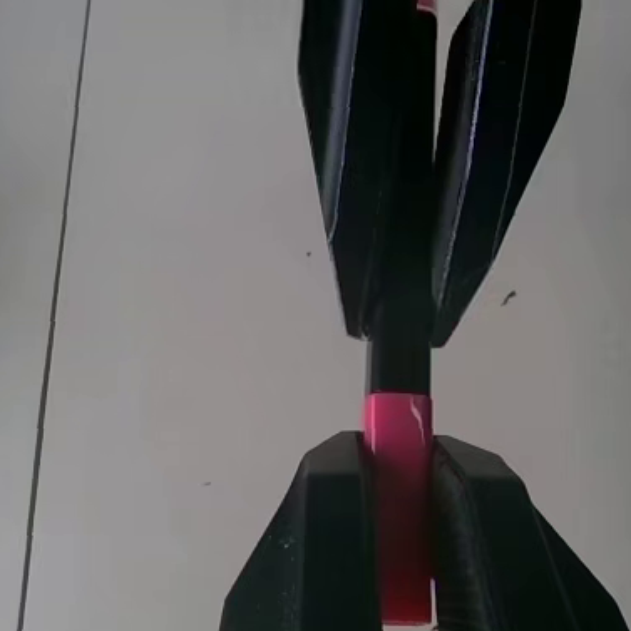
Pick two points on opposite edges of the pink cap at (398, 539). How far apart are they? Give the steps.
True size ≈ 3.3 cm
Opposite edges: (398, 392), (398, 625)
Apparent size = 625 - 392 = 233 px
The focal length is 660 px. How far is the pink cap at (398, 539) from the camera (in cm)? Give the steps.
Distance from the camera = focal length × true size / apparent size = 660 × 3.3 / 233 = 9.3 cm
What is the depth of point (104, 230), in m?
0.256
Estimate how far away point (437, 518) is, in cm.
8.8
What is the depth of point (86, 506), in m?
0.216
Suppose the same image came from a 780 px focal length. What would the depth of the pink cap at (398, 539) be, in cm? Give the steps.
Distance from the camera = focal length × true size / apparent size = 780 × 3.3 / 233 = 11.0 cm
